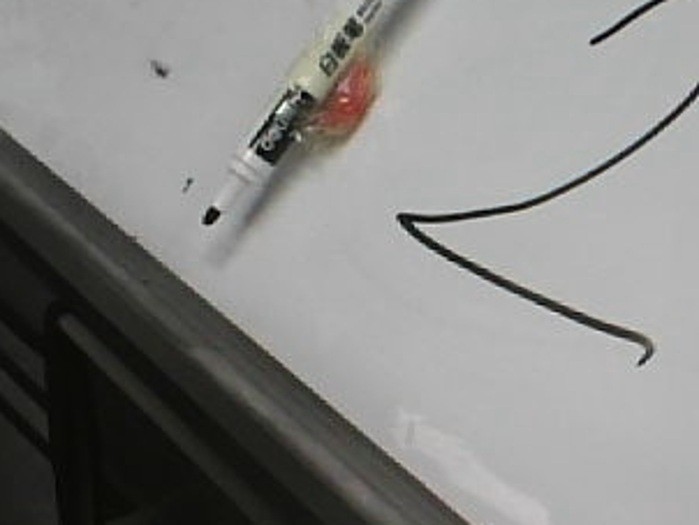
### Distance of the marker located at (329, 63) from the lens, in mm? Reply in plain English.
399 millimeters, roughly.

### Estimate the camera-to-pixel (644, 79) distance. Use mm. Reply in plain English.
Maybe 346 millimeters.

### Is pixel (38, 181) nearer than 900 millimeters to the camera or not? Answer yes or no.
yes

